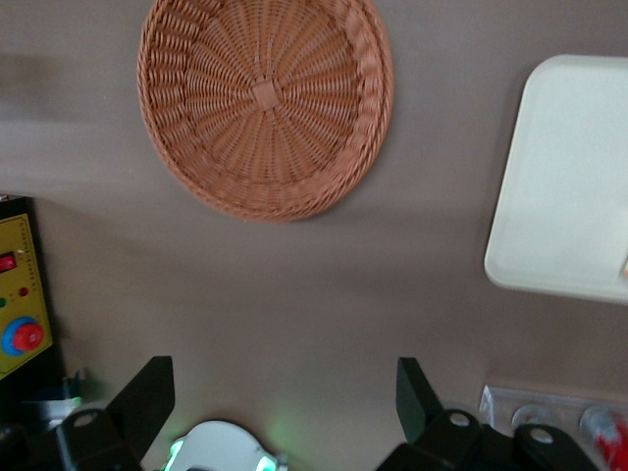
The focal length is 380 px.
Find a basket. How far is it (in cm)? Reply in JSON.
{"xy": [264, 103], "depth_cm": 46.4}
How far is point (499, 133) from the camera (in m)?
0.436
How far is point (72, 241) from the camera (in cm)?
58.6
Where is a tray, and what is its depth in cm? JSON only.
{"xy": [563, 185], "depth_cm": 44.0}
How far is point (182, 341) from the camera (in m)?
0.609
